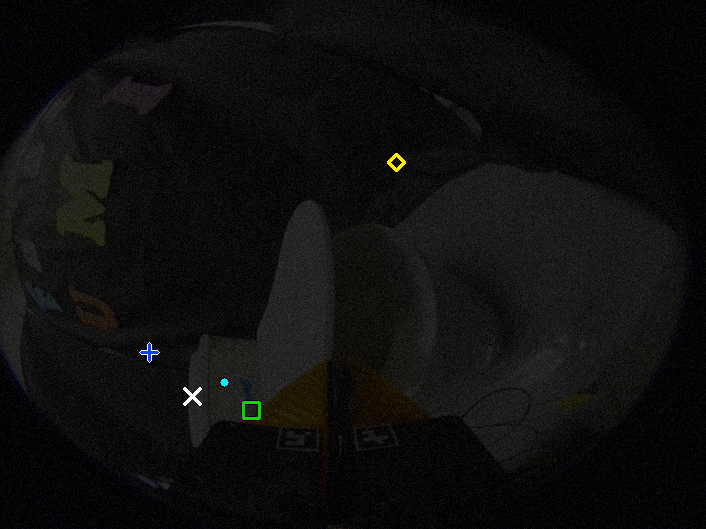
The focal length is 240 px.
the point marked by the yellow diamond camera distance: 89.3 cm.
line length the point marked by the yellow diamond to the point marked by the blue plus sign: 184.3 cm.
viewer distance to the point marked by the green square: 38.4 cm.
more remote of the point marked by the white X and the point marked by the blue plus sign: The point marked by the blue plus sign.
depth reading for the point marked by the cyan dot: 41.4 cm.
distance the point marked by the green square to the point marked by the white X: 20.2 cm.
